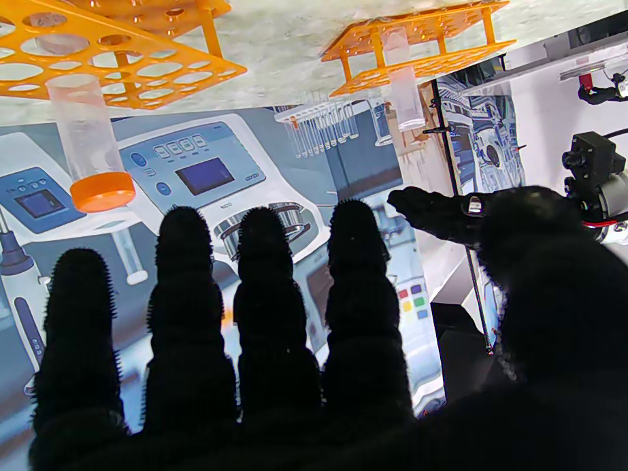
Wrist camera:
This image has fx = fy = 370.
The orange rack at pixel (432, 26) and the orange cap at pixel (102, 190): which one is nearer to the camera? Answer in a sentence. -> Measured from the camera, the closer of the orange rack at pixel (432, 26) and the orange cap at pixel (102, 190) is the orange cap.
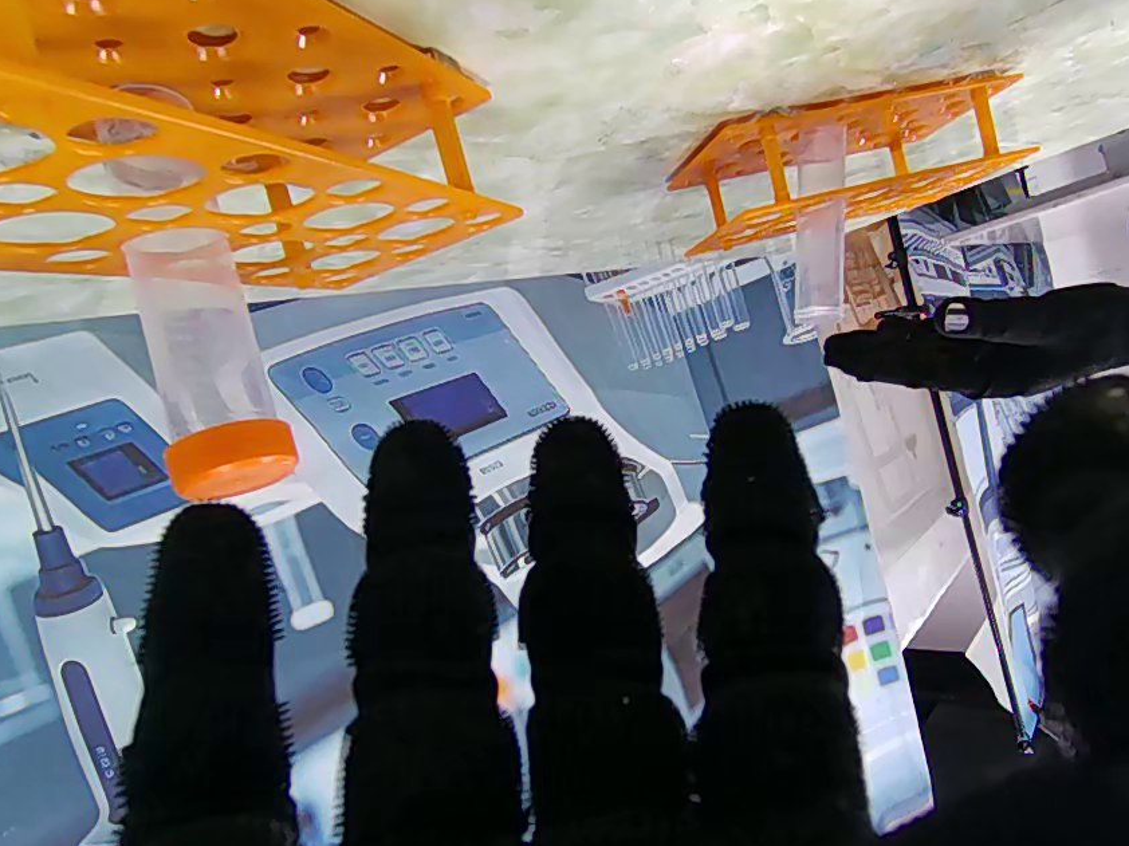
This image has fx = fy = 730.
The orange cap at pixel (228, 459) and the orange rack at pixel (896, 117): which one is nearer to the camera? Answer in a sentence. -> Measured from the camera, the closer of the orange cap at pixel (228, 459) and the orange rack at pixel (896, 117) is the orange cap.
